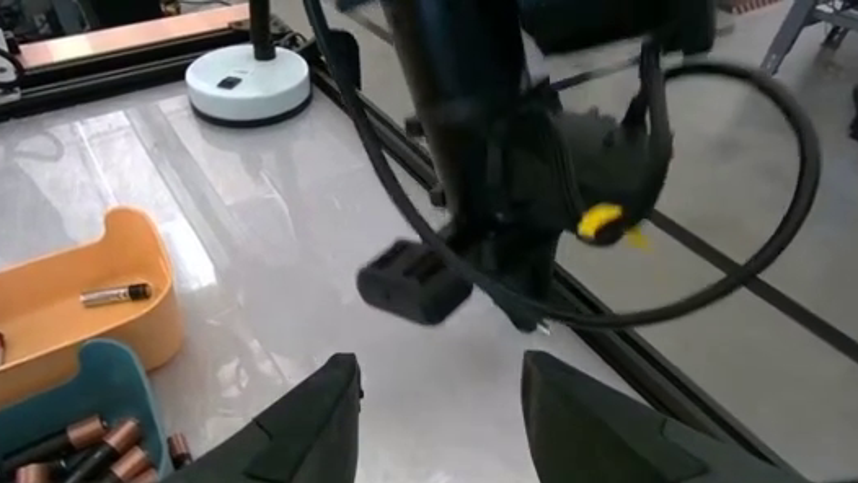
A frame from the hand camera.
**Question:** Determine how far the end effector tips are from the dark teal tray at column 108, row 389. Use centimetres.
**Answer:** 24.2cm

**Question:** How far ahead of the fingertips is the orange tray at column 22, row 302, measured along the gripper's pointing direction in centimetres?
**Answer:** 22.3cm

**Question:** How far sideways must you move the gripper to be aligned with the orange tray at column 22, row 302 in centimetres?
**Answer:** Left by 25.3cm

